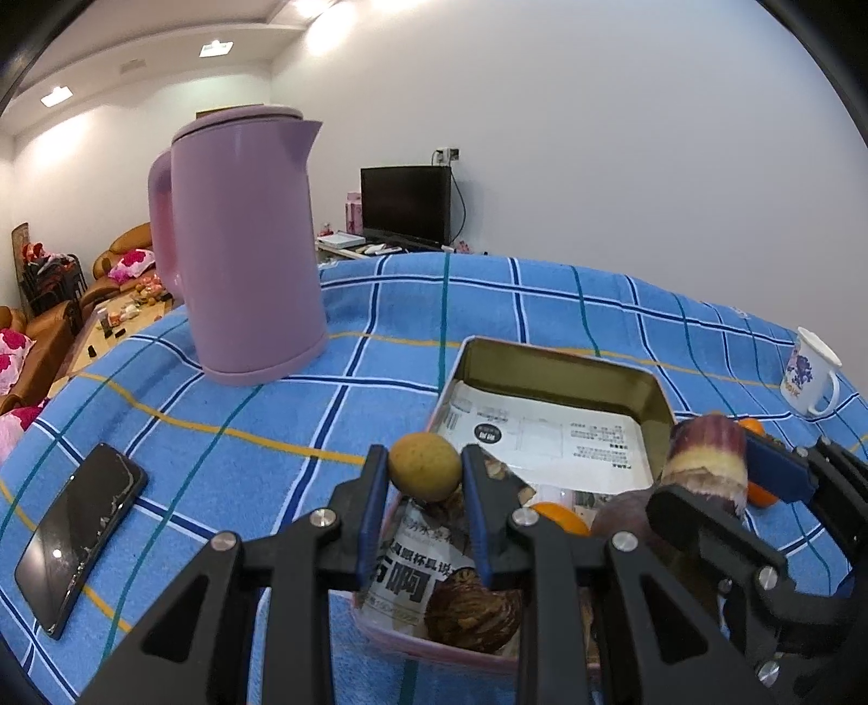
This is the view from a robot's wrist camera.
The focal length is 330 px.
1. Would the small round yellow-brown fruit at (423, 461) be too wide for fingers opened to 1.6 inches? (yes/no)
No.
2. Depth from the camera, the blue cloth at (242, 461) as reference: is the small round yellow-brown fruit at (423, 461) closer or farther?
closer
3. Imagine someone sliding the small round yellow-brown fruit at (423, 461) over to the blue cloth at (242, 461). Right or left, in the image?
left
